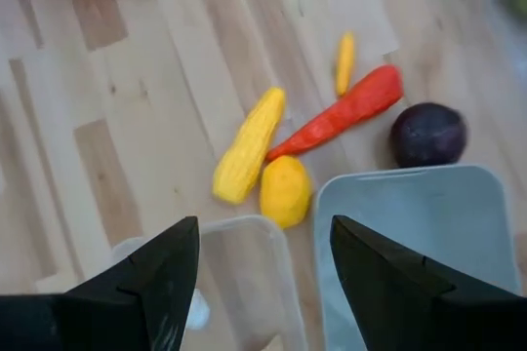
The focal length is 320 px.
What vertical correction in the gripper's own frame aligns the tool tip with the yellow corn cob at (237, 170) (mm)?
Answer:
39 mm down
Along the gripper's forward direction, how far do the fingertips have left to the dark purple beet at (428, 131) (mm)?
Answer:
165 mm
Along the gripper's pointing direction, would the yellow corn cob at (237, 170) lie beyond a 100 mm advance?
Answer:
yes
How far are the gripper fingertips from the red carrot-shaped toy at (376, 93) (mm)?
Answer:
234 mm
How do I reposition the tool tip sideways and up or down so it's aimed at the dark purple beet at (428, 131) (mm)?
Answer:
152 mm to the right, 0 mm up
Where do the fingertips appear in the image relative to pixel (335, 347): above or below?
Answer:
above
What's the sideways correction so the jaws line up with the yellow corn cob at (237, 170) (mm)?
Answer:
9 mm to the left
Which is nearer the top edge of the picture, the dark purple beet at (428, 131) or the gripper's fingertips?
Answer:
the dark purple beet at (428, 131)
